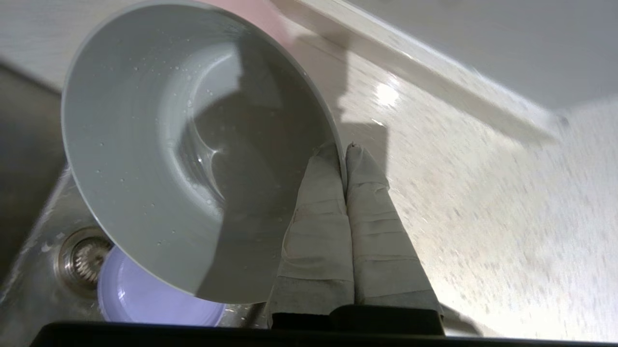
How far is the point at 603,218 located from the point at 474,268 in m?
0.117

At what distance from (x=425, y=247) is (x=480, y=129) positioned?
11.4 centimetres

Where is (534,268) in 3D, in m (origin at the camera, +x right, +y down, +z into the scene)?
(0.196, 0.083, 0.269)

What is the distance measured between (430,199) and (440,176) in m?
0.022

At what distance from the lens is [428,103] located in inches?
10.72

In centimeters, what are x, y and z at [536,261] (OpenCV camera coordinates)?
(19.7, 7.7, 26.9)

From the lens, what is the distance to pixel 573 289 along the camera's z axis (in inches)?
10.49

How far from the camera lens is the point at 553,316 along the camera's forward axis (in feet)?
0.873

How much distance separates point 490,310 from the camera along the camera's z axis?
0.879 ft

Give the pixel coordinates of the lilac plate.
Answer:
[145,298]

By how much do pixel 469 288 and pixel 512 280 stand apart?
0.039 meters

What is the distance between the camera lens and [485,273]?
27.0 centimetres

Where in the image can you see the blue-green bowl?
(193,145)

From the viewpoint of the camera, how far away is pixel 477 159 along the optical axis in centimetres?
27.2

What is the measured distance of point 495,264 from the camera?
270 mm

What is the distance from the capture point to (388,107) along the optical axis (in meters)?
0.273

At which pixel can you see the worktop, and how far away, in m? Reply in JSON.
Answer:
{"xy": [483, 202], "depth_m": 0.272}
